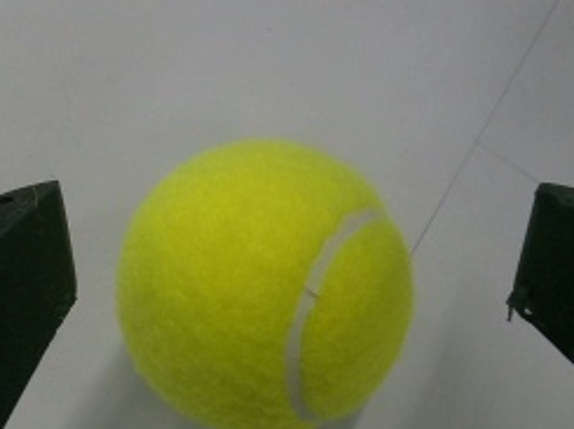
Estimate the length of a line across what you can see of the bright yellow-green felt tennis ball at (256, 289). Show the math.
Physical size ≈ 6.0 cm
Edge pixels: (118, 289), (413, 289)
Size in pixels = 413 - 118 = 295 px
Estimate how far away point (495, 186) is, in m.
0.174
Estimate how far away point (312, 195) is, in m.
0.094
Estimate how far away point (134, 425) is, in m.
0.136
